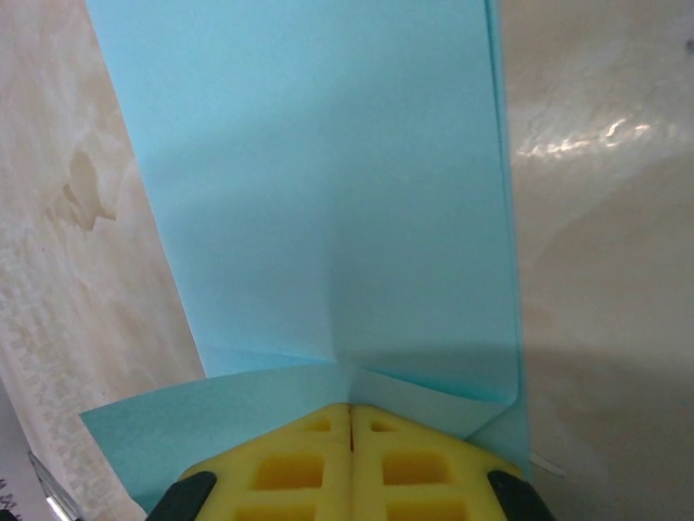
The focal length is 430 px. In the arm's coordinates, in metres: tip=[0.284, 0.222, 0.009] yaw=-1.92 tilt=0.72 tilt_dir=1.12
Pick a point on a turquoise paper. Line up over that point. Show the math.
Turquoise paper: at (319, 145)
Where the gripper would land: (354, 422)
Error right in the image ~ -0.008 m
Error up in the image ~ 0.059 m
Image right, in the arm's axes = (cos(yaw), sin(yaw)) = (cos(-1.92), sin(-1.92)) = (-0.342, -0.940)
Image up, in the arm's axes = (-sin(yaw), cos(yaw)) = (0.940, -0.342)
Move = error right * image right + error up * image up = -0.008 * (-0.342, -0.940) + 0.059 * (0.940, -0.342) = (0.058, -0.013) m
New position = tip + move = (0.284, 0.222) + (0.058, -0.013) = (0.342, 0.209) m
Distance to move = sqrt(0.058**2 + (-0.013)**2) = 0.059 m
Lined up to begin with (within 0.02 m)? 0.059 >= 0.02, so no
